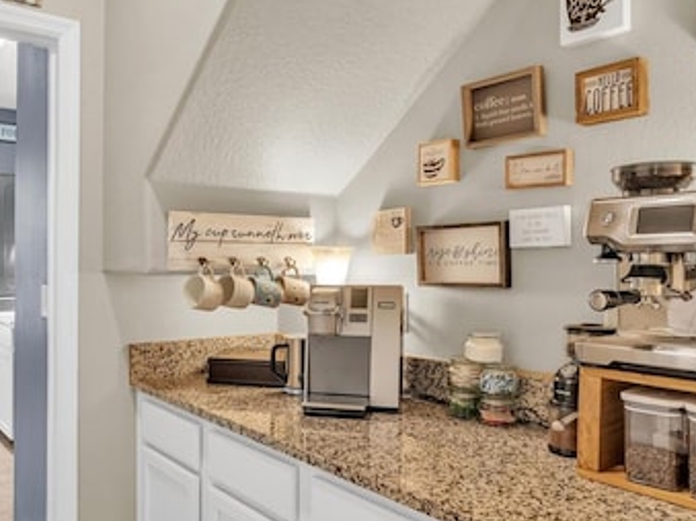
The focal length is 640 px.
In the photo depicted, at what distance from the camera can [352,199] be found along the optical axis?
7.15 ft

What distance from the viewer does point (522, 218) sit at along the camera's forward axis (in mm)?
1697

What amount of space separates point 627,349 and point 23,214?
2.22 m

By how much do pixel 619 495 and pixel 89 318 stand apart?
156 centimetres

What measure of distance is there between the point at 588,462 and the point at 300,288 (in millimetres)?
989

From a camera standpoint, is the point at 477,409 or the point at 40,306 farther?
the point at 40,306

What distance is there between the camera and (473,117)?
1.78 metres

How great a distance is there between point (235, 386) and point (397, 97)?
102 cm

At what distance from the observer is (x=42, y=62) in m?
2.28

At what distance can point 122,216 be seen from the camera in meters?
1.92

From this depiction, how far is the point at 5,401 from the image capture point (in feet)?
12.9

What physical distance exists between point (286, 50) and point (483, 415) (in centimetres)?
105

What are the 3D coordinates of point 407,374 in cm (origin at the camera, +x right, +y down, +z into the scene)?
(18, 35, 197)

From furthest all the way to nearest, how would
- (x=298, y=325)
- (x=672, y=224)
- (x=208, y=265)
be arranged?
(x=298, y=325) > (x=208, y=265) > (x=672, y=224)

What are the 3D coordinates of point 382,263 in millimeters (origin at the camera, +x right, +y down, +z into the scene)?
(106, 12, 2094)

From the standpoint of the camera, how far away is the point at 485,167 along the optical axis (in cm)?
179

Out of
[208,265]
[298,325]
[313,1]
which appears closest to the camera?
[313,1]

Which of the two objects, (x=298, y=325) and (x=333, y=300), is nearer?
(x=333, y=300)

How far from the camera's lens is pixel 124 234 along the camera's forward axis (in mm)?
1905

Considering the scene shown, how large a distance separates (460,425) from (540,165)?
0.68 m

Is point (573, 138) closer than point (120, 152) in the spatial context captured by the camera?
Yes

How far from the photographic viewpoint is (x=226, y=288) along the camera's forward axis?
72.3 inches

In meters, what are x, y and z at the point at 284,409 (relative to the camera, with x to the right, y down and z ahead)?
(-0.18, 0.41, 1.74)
